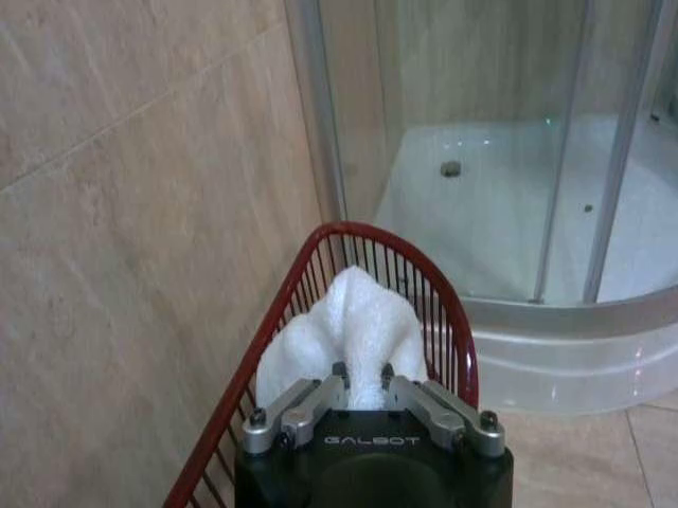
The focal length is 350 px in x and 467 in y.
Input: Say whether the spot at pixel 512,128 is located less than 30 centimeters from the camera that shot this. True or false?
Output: false
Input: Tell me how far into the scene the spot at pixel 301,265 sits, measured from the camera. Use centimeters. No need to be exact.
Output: around 41 centimeters
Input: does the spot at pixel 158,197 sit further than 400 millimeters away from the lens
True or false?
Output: false
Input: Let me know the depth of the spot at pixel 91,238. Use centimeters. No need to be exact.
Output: around 22 centimeters
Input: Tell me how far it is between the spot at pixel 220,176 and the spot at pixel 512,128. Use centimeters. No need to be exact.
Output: around 36 centimeters
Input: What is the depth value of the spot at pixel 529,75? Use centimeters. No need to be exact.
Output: around 42 centimeters
